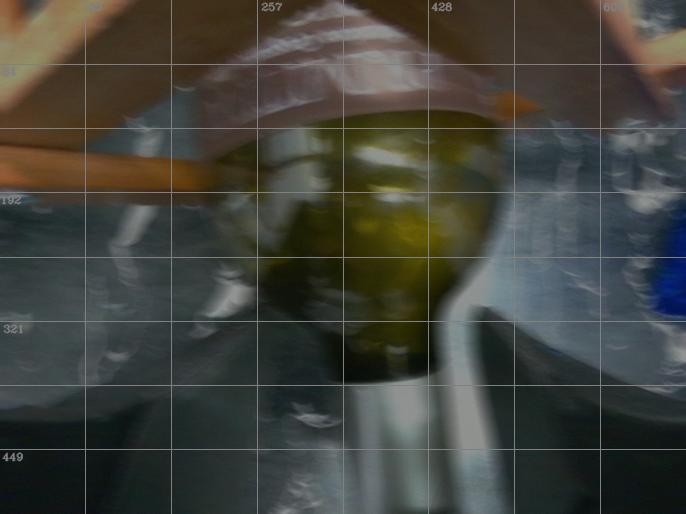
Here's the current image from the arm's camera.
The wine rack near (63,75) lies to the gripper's left.
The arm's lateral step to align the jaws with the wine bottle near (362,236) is 1mm to the left.
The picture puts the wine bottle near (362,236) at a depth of 94mm.
